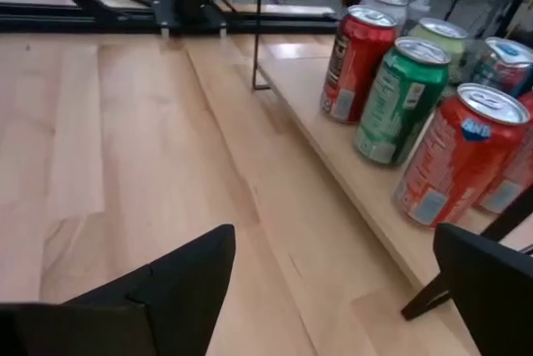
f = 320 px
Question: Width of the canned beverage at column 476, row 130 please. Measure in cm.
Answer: around 6.3 centimetres

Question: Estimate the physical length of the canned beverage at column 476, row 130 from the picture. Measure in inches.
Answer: around 4.9 inches

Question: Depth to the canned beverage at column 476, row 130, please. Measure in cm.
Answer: around 22.6 centimetres

